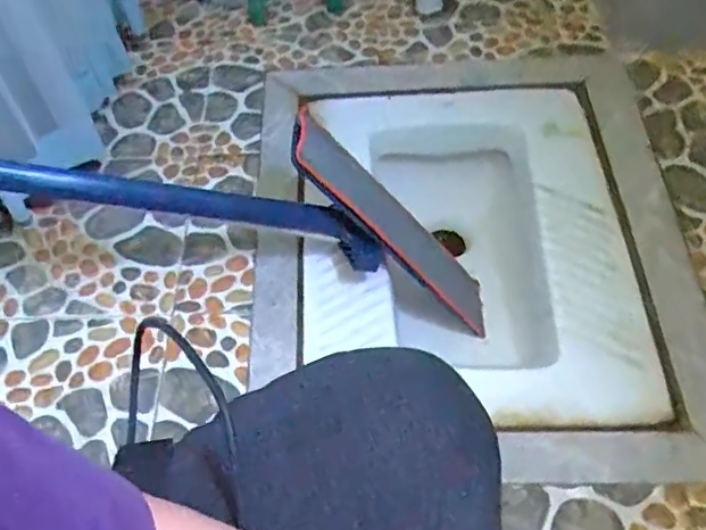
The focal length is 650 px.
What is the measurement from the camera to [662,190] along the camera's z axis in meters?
1.058

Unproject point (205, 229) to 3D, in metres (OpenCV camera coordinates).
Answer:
(-0.224, -0.054, 0.962)

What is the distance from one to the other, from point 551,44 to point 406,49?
26.3cm

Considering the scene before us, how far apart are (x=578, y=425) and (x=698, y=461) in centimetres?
13.1

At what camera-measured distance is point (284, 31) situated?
4.135ft

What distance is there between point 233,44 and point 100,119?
0.294m

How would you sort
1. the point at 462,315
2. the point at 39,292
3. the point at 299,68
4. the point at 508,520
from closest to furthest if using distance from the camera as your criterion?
the point at 508,520 → the point at 39,292 → the point at 462,315 → the point at 299,68

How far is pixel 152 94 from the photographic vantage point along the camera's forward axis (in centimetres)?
110.3

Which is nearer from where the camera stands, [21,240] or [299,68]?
[21,240]

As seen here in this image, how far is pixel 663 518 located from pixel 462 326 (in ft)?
1.209

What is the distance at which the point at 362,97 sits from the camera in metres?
1.178

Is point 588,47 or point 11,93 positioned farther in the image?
point 588,47

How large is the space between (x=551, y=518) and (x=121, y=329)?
1.923ft

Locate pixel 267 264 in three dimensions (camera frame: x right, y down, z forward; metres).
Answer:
(-0.124, -0.001, 0.926)

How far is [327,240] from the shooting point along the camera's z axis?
0.917m

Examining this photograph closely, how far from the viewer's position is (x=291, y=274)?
3.014ft

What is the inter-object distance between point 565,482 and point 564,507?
1.15 inches

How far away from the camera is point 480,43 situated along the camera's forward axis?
124.8cm

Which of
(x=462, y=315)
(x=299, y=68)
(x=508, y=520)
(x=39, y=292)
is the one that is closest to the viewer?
(x=508, y=520)

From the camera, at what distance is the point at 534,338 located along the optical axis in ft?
3.307

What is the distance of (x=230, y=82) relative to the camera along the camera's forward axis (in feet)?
3.841

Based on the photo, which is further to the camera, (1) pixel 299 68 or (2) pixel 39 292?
(1) pixel 299 68

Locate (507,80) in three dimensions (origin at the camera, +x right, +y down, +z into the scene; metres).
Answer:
(0.279, -0.335, 1.193)
